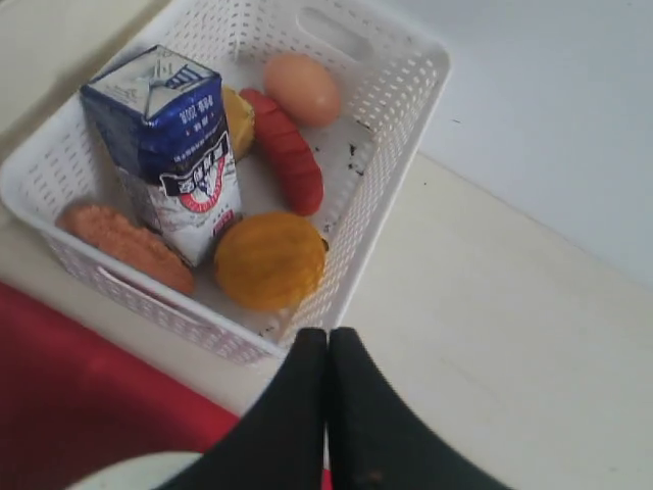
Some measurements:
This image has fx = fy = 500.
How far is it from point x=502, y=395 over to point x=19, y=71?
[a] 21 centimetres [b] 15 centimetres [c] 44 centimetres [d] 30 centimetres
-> [d]
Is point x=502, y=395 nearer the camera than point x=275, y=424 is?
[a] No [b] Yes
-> [a]
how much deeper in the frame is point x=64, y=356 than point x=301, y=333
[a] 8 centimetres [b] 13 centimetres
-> [b]
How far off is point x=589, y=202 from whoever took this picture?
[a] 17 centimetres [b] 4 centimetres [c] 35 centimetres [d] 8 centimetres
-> [c]
